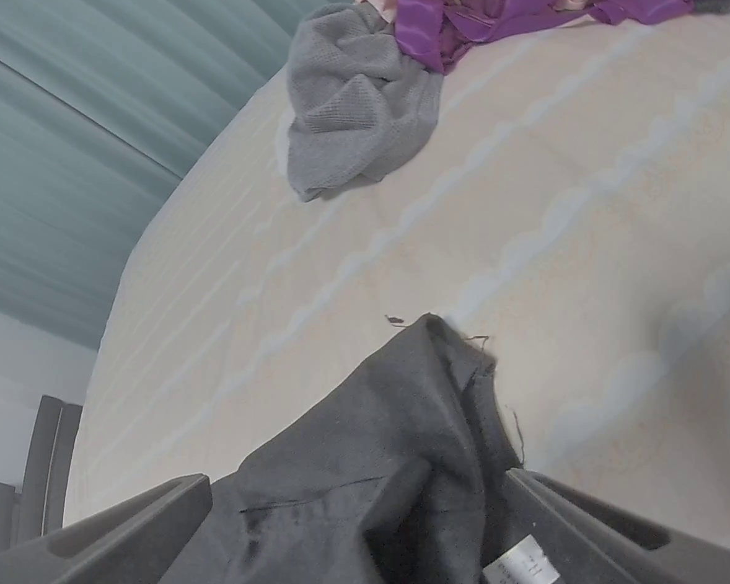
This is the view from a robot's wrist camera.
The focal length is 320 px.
Query: If you stretched a string from the point at x=201, y=185 straight to the point at x=383, y=35, how long would it be? Roughly is fine. Reply in plain English.
Result: Roughly 27 inches.
Query: Okay, the point at x=95, y=426 versus the point at x=214, y=121: which one's closer to the camera? Reply in plain English.
Result: Closer: the point at x=95, y=426
Query: the depth at the point at x=201, y=185? Roughly is fine. Reply in plain English.
Result: The point at x=201, y=185 sits about 30 inches away.
Query: Which one is less deep in the scene, the point at x=113, y=413 or the point at x=358, y=334? Reply in plain English.
Result: The point at x=358, y=334 is nearer the lens.
Query: Is the point at x=268, y=486 nearer the camera than the point at x=383, y=35, or is it the reverse? Reply in plain English.
Result: That would be the point at x=268, y=486.
